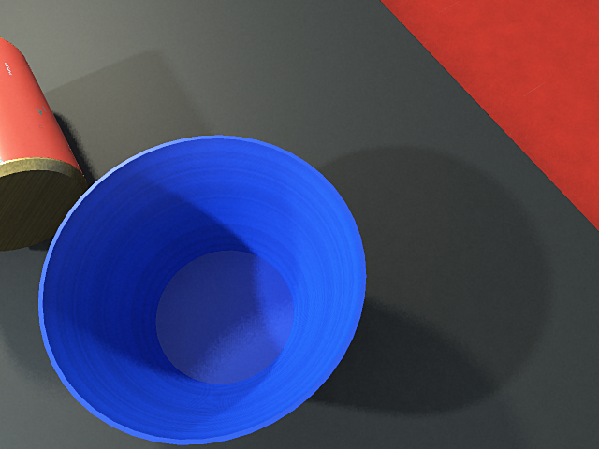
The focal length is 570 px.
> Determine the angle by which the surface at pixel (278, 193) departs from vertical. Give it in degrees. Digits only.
28
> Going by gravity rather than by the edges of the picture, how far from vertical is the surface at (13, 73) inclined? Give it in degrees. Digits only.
35
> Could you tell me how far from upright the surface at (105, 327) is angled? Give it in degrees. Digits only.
28
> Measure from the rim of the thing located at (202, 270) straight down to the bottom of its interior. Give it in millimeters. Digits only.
64
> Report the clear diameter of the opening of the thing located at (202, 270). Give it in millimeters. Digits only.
142
